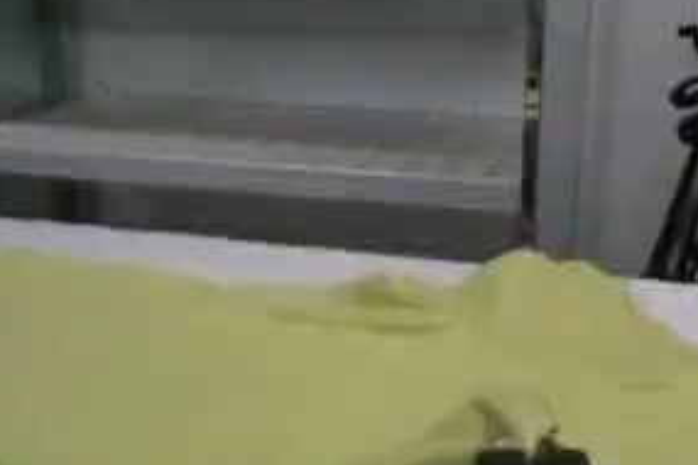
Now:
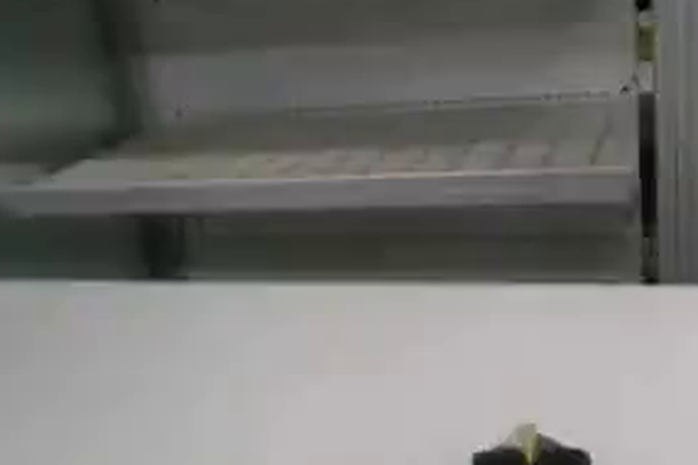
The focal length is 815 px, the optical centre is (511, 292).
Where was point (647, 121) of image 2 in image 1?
[531, 143]
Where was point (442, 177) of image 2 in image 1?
[347, 174]
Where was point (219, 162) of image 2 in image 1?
[138, 139]
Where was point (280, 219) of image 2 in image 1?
[196, 203]
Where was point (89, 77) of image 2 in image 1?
[19, 43]
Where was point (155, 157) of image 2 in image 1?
[76, 128]
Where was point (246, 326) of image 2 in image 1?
[119, 268]
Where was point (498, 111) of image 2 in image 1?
[416, 123]
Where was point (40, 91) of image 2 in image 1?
out of view
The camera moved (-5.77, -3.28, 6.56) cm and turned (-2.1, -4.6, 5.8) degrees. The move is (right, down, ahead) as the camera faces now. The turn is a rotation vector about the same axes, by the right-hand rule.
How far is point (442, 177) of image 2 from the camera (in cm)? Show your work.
In image 1: (347, 174)
Lens distortion: small
Without the rotation = (347, 174) rotated by (2.1, 4.6, -5.8) degrees = (401, 159)
Shift in x = 401 - 442 = -41 px
Pixels from centre = 401 - 511 = -110 px
Depth = (focal length * move right - pixels from centre * move ahead) / shift = (815 * (-5.77) - (-110) * 6.56) / (-41) = (-4702.55 - (-721.6)) / (-41) = -3980.95 / (-41) = 97.1 cm
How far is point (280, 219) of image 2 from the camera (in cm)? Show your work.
In image 1: (196, 203)
Lens distortion: small
Without the rotation = (196, 203) rotated by (2.1, 4.6, -5.8) degrees = (259, 204)
Shift in x = 259 - 280 = -21 px
Pixels from centre = 259 - 511 = -252 px
Depth = (focal length * move right - pixels from centre * move ahead) / shift = (815 * (-5.77) - (-252) * 6.56) / (-21) = (-4702.55 - (-1653.12)) / (-21) = -3049.43 / (-21) = 145.2 cm
